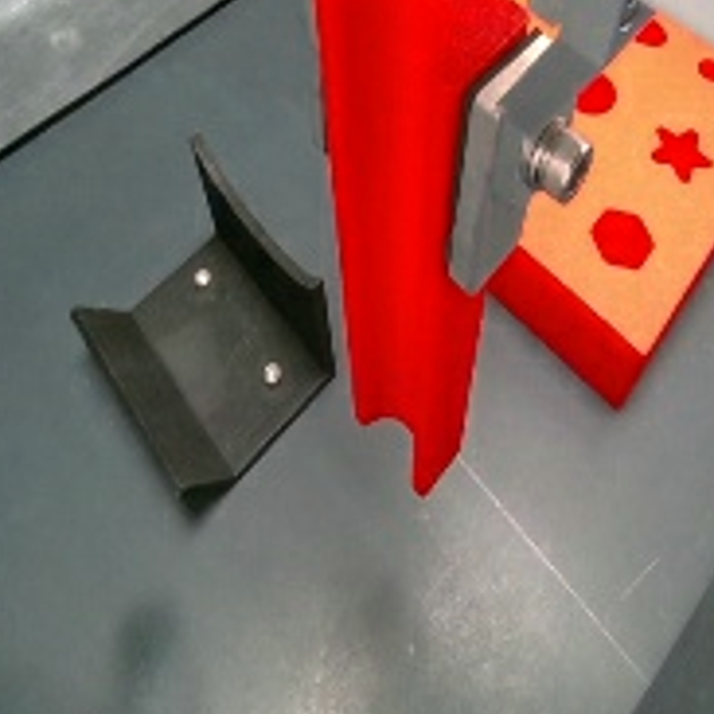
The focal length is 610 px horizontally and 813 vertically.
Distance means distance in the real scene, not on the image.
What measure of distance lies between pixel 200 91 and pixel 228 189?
0.159 m

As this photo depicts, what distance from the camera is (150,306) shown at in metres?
0.402

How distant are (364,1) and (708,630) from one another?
285mm

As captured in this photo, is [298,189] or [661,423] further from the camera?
[298,189]

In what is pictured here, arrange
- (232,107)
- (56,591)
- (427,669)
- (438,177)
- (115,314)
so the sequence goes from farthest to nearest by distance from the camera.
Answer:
(232,107) > (115,314) > (56,591) > (427,669) > (438,177)

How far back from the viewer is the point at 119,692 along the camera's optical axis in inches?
12.51

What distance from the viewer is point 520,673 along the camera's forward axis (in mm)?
310

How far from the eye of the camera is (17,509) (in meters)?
0.360

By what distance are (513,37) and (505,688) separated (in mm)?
257

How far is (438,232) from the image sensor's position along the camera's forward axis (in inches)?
6.06

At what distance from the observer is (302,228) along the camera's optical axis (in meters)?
0.430

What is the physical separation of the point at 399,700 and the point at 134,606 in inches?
5.70

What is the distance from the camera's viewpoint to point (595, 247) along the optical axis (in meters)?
0.347

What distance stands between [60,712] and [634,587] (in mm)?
297

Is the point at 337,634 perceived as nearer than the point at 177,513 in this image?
Yes

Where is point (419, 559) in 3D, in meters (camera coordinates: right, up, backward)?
(0.034, -0.082, -0.335)

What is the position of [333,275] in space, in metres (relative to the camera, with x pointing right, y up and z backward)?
(-0.016, 0.042, -0.412)

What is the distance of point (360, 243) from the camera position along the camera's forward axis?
0.186 meters

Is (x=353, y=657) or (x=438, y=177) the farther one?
(x=353, y=657)

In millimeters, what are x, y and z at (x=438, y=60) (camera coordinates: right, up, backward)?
(17, 47, -125)

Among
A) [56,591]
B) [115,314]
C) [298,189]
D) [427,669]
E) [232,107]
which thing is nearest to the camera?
[427,669]

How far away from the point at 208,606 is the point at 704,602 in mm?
255

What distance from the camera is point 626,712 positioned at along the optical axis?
300 millimetres
